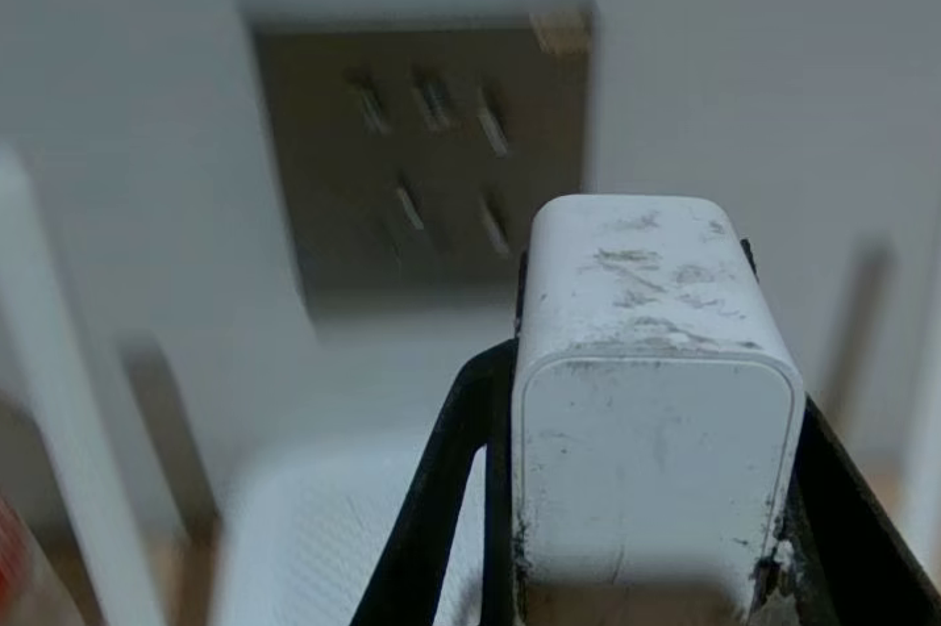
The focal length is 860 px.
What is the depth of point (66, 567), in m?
0.31
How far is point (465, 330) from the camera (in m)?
0.29
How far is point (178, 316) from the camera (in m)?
0.27
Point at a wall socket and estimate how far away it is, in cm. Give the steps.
Pixel: (424, 113)
Endpoints: (277, 162), (583, 153)
Apparent size = √((583 - 277)² + (162 - 153)²) = 306 px
Physical size ≈ 8.7 cm
Depth = focal length · physical size / apparent size = 860 · 8.7 / 306 = 24.5 cm
